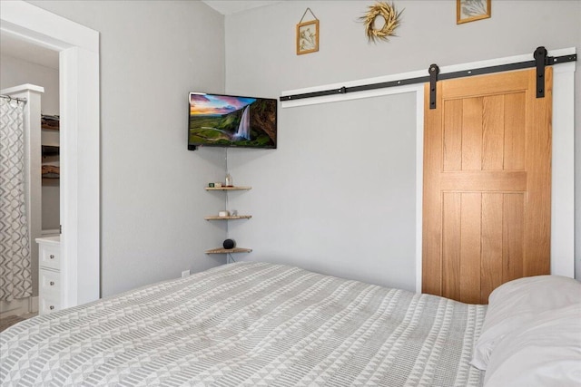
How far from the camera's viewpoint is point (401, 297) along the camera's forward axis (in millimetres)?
1800

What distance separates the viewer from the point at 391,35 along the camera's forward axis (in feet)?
8.45

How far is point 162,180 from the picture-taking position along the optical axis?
106 inches

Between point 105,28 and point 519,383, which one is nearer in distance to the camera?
point 519,383

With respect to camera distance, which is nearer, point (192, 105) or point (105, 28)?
point (105, 28)

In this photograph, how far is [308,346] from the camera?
1270 mm

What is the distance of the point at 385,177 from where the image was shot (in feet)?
8.59

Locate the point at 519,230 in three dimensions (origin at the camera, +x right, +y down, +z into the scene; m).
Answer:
(1.40, 0.23, 2.19)

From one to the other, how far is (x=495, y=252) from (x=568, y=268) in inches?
14.8

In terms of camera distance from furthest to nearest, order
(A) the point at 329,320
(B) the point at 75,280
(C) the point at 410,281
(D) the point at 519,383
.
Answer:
(C) the point at 410,281 → (B) the point at 75,280 → (A) the point at 329,320 → (D) the point at 519,383

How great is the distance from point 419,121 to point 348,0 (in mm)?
1100

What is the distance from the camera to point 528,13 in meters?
2.18

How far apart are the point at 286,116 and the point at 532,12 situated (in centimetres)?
178

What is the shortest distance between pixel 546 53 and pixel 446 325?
1.73 m

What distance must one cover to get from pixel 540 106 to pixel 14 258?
443 cm

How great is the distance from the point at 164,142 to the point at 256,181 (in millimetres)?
846

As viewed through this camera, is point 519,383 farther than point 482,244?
No

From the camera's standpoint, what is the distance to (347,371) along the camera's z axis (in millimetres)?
1110

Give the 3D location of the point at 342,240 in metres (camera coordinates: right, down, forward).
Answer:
(0.41, 0.37, 2.80)

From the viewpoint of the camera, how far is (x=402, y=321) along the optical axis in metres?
1.57

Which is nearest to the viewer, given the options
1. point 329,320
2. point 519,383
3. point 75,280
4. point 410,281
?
point 519,383

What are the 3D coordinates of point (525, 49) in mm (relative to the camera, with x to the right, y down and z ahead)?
(1434, -882, 2191)

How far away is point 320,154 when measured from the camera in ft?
9.45
